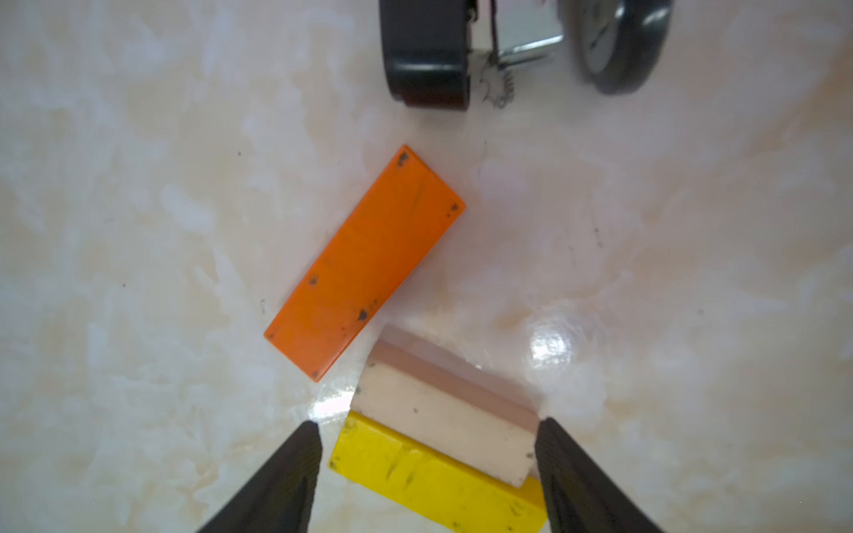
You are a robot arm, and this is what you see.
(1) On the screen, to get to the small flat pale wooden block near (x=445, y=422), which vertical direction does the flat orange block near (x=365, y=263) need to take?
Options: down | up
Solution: down
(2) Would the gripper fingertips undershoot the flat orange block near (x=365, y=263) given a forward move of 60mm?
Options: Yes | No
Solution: No
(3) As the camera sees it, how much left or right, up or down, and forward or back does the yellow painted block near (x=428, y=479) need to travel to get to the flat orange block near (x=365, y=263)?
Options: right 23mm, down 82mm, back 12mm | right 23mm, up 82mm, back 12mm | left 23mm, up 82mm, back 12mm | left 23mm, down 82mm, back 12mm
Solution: left 23mm, up 82mm, back 12mm
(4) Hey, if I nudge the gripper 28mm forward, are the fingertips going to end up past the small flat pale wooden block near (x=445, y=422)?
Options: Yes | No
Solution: Yes
